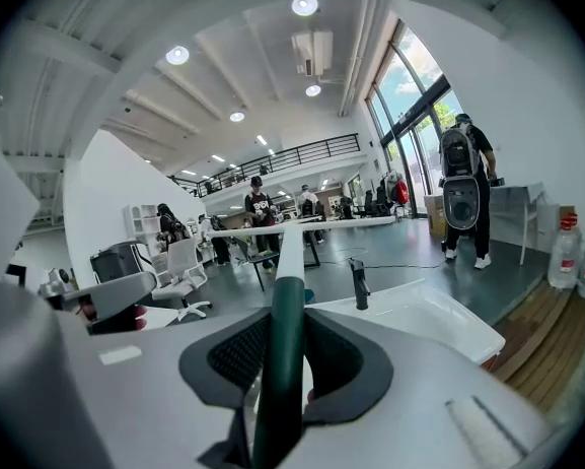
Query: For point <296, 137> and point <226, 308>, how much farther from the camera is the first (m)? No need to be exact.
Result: approximately 4.0 metres
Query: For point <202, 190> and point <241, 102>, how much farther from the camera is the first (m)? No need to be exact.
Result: approximately 2.0 metres
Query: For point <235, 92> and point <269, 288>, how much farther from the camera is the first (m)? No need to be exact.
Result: approximately 2.2 metres
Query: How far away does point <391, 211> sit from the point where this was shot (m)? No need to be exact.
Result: approximately 4.4 metres
